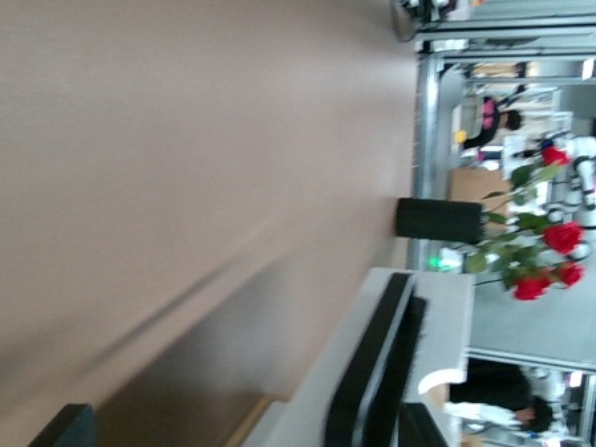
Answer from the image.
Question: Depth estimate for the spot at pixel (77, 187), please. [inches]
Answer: Estimated at 9.9 inches.

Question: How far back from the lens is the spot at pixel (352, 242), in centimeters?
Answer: 84.2 centimeters.

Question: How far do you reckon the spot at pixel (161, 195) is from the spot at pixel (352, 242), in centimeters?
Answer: They're about 55.3 centimeters apart.

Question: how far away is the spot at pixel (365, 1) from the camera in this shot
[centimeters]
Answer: Roughly 78.7 centimeters from the viewpoint.

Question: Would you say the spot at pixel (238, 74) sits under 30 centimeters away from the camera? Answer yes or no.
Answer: no

